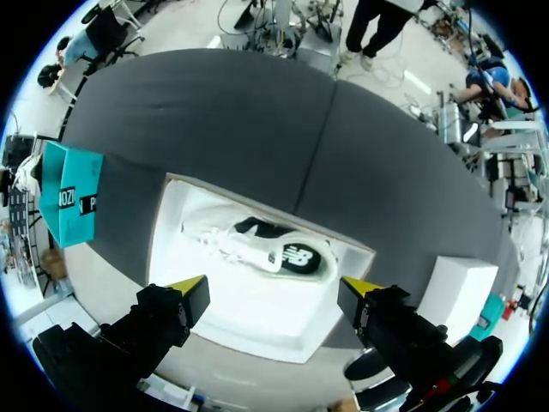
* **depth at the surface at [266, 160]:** 35.7 cm.
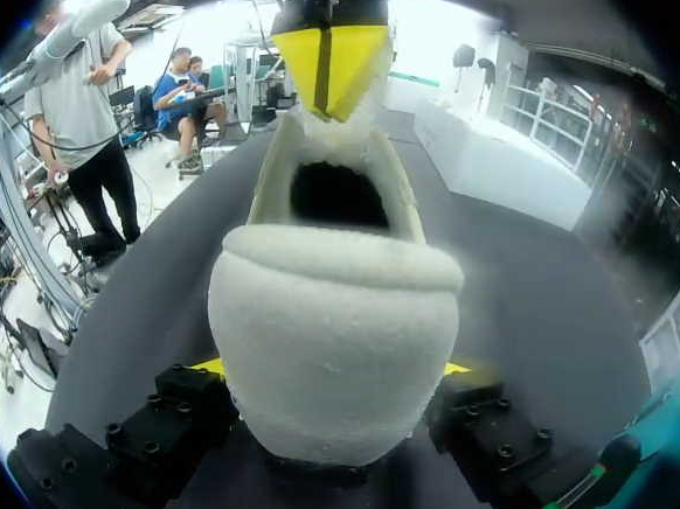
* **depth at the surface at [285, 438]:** 6.3 cm.
